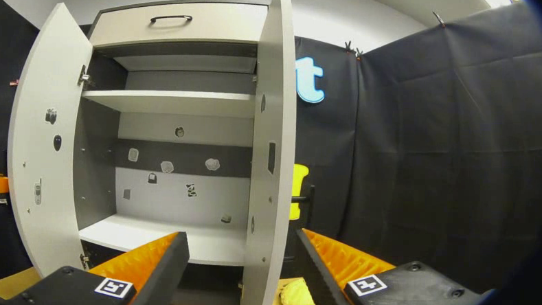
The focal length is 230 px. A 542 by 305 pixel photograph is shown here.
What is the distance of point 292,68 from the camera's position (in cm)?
23.8

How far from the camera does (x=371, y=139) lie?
113.6 centimetres

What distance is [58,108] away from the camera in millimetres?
305

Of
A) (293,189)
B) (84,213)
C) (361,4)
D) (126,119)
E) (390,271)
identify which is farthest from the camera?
(361,4)

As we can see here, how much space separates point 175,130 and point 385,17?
6.986 ft

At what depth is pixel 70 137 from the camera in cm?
37.7

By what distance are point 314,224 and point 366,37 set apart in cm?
151.8

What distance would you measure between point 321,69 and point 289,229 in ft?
3.262

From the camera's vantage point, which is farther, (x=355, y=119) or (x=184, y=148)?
(x=355, y=119)

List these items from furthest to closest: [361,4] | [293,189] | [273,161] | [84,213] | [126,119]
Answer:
[361,4], [293,189], [126,119], [84,213], [273,161]

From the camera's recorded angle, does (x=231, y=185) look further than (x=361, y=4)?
No

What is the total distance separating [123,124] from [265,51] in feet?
2.104

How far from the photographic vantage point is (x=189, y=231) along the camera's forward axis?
0.670 meters

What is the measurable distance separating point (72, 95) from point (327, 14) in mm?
1642

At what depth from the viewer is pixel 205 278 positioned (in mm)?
667

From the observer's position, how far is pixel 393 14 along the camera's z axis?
62.00 inches

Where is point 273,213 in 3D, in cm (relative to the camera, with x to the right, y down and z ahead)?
(0.5, 8.0, 24.7)

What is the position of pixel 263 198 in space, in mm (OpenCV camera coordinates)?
(-10, 76, 311)

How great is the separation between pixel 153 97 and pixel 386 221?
113.1cm

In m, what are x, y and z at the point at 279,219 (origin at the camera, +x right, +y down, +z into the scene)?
(0.011, 0.084, 0.233)

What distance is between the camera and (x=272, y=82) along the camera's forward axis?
0.299 meters

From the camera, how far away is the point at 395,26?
5.044 ft

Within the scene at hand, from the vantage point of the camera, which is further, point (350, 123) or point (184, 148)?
point (350, 123)
